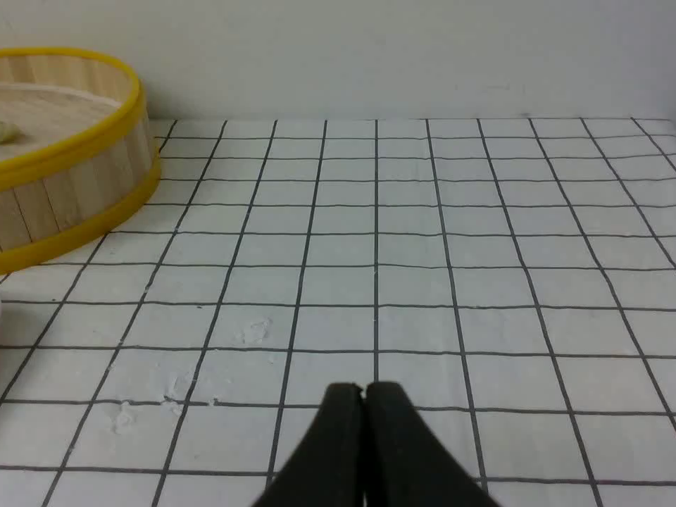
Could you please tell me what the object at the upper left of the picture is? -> A round, yellow-rimmed wooden container
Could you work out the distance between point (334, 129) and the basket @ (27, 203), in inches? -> 10.7 inches
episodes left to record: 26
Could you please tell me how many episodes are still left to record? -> 26 episodes
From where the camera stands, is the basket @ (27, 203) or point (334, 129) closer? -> the basket @ (27, 203)
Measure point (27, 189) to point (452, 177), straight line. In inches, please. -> 11.8 inches
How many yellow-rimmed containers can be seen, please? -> There is one yellow-rimmed container.
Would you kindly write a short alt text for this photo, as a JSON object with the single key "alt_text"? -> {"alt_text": "A white surface marked with a grid of black lines, seen from above a dark gripper."}
